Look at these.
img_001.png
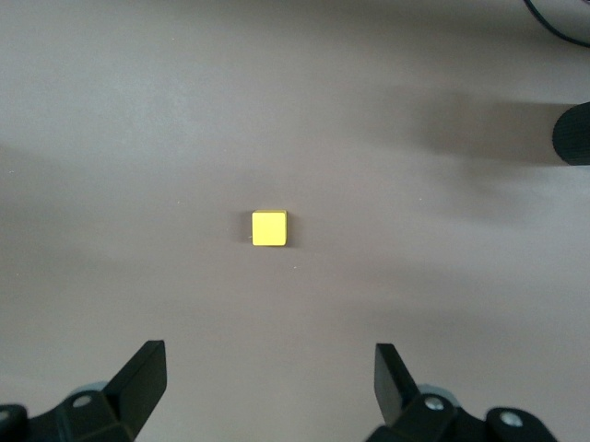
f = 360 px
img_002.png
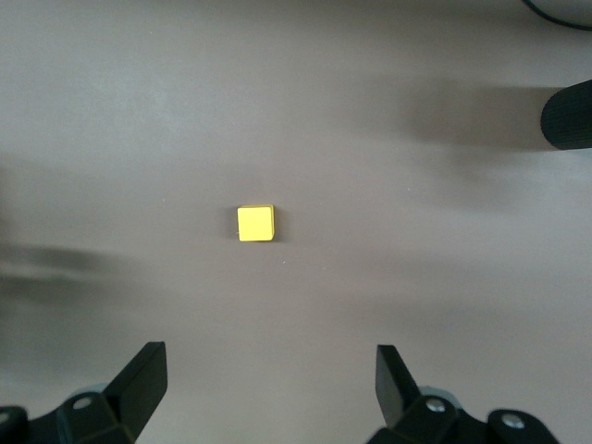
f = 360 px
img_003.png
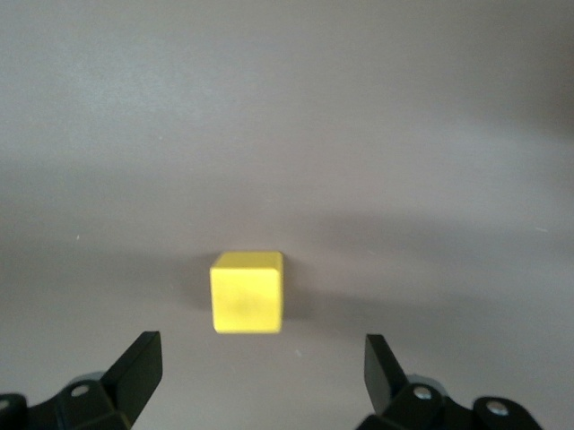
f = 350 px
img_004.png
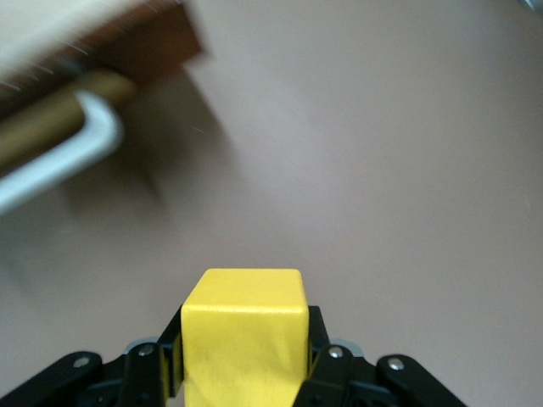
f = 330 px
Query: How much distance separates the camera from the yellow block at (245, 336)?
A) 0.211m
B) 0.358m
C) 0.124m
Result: C
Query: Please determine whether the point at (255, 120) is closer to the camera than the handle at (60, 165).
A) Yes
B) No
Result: B
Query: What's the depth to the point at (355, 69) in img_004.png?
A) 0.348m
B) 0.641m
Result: A
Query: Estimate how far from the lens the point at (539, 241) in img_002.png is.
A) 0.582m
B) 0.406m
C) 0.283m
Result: A
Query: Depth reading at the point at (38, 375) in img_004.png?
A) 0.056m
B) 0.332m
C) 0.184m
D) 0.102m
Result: D
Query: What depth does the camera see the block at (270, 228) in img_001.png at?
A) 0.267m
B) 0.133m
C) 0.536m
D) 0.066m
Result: C
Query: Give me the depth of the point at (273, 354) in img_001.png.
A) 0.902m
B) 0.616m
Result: B
